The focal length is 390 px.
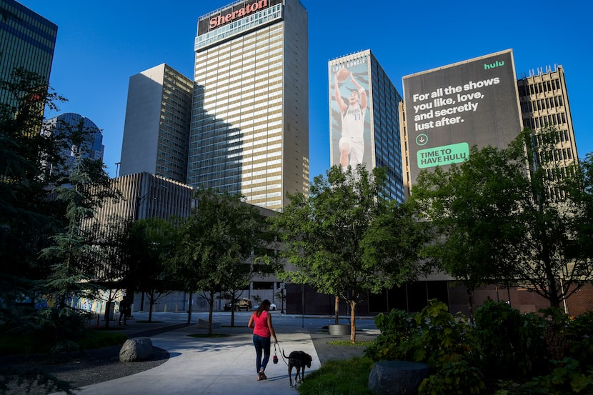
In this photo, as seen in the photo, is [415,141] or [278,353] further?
[415,141]

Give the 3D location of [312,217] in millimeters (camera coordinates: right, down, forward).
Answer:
(750, 933, 18219)

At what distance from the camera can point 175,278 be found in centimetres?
2189

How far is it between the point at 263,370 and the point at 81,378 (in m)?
4.72

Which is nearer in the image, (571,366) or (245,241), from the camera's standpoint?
(571,366)

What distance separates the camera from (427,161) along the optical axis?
254 feet

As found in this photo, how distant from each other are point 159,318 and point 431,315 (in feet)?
122

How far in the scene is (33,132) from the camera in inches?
784

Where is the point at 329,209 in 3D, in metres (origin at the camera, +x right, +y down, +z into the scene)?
(1.53, 0.56, 17.97)

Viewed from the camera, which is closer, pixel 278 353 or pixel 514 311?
pixel 514 311

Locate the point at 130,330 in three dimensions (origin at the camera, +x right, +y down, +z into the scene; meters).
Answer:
(-10.70, 8.56, 25.16)

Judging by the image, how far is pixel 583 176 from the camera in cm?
1834

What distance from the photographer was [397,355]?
912cm

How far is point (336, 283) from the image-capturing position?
17.0m

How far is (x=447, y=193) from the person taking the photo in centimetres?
2470

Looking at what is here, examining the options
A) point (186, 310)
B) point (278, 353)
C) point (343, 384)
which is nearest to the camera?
point (343, 384)

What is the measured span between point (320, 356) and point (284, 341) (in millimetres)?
4993

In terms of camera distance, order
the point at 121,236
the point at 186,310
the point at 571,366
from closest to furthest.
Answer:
the point at 571,366 → the point at 121,236 → the point at 186,310

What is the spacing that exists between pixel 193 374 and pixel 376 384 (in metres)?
5.10

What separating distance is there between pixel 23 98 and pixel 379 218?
18.5 m

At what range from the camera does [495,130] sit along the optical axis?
73500 mm

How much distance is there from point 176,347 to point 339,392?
10819 millimetres

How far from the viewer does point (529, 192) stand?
19.3 meters
